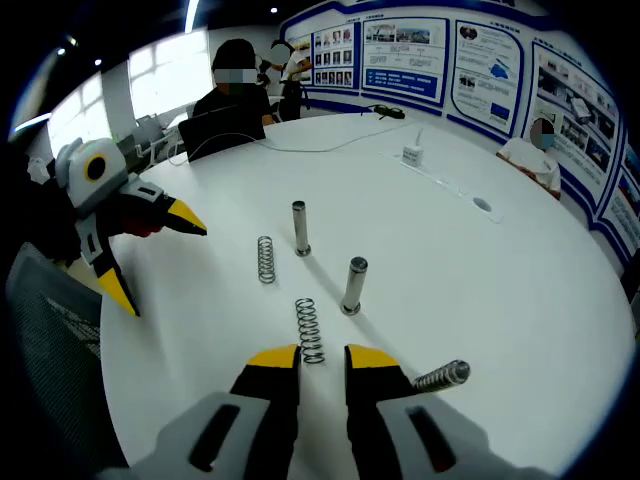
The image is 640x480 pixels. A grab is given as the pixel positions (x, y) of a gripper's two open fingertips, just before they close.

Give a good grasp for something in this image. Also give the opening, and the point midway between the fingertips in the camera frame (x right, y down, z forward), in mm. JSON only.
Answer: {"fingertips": [[262, 232], [272, 295]], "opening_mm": 86, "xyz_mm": [-57, 12, 205]}

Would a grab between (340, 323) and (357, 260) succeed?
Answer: Yes

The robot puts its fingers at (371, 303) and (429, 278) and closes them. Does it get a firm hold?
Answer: No

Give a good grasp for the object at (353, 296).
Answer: [[315, 299], [386, 279]]

